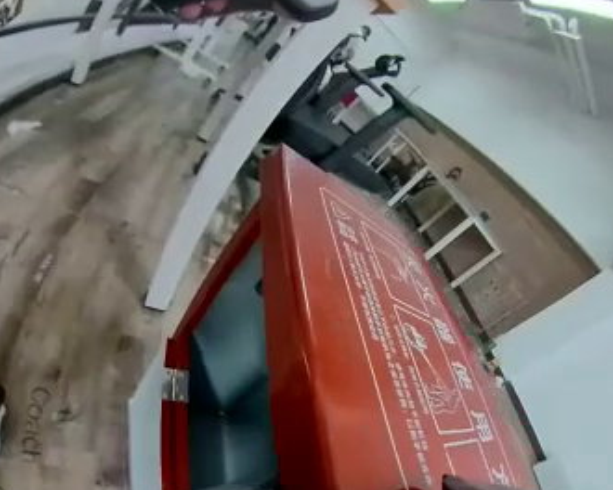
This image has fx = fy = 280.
what's the real distance the point at (509, 288) to the point at (218, 197)
a) 620 centimeters
b) 309 centimeters
c) 154 centimeters
d) 77 centimeters
b) 309 centimeters
what's the real distance the point at (169, 140) to the point at (461, 260)
a) 174 centimeters
b) 582 centimeters
c) 95 centimeters
d) 318 centimeters
d) 318 centimeters
what's the real distance the point at (547, 201) to the point at (220, 240)
a) 1457 centimeters
b) 3044 centimeters
c) 697 centimeters
d) 334 centimeters
d) 334 centimeters
Which sits closer to the camera, the point at (547, 201) or the point at (169, 140), in this frame?
a) the point at (547, 201)
b) the point at (169, 140)
b) the point at (169, 140)
depth check: the point at (218, 197) vs the point at (220, 240), which is farther
a) the point at (220, 240)
b) the point at (218, 197)
a) the point at (220, 240)
